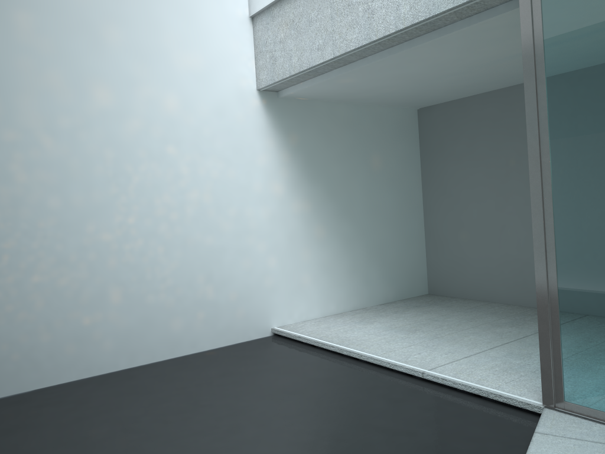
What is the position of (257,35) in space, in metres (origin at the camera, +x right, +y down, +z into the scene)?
(-0.38, -1.47, 4.42)

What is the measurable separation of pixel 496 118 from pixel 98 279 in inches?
146

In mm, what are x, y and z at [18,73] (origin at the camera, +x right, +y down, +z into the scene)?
(-1859, -885, 3429)

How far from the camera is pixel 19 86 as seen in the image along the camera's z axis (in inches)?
135

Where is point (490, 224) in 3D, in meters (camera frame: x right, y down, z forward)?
(1.79, 0.15, 5.00)

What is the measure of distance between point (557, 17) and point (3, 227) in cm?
337

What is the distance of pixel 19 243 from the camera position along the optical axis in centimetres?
340

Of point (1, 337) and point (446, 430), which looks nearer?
point (446, 430)

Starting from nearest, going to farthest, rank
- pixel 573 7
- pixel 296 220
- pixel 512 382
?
pixel 573 7, pixel 512 382, pixel 296 220

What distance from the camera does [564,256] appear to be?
7.92 ft

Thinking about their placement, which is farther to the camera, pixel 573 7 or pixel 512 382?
pixel 512 382

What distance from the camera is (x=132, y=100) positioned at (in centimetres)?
386

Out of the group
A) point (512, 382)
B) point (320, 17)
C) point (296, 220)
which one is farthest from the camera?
point (296, 220)

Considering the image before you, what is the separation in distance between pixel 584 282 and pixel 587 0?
1.24 meters

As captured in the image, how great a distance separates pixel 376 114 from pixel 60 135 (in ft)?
9.79

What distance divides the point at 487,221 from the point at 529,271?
0.60 m

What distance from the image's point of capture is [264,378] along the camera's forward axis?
3.38 meters

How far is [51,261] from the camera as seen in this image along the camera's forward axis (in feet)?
11.5

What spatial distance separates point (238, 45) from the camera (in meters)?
4.39

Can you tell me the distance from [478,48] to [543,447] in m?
2.44

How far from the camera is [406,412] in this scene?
8.84 feet

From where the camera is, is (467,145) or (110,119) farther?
(467,145)

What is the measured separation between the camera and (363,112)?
519 centimetres
